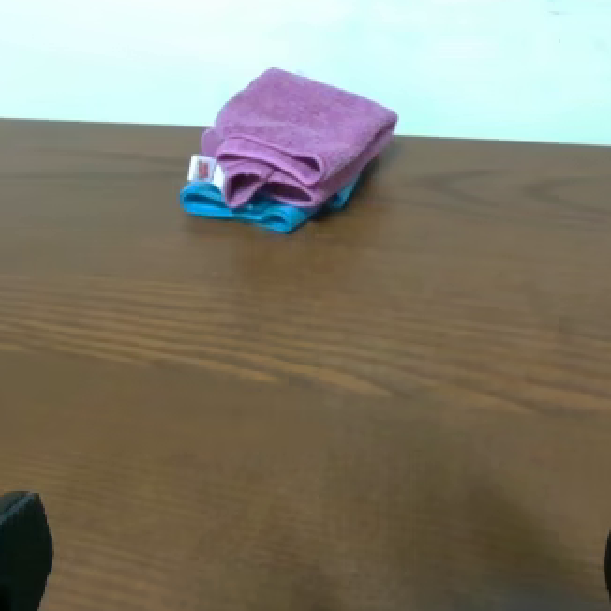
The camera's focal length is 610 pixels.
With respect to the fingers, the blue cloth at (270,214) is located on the left.
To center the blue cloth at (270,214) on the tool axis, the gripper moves 1.6 inches to the left and 2.6 inches down.
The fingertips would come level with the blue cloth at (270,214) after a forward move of 14.8 inches.
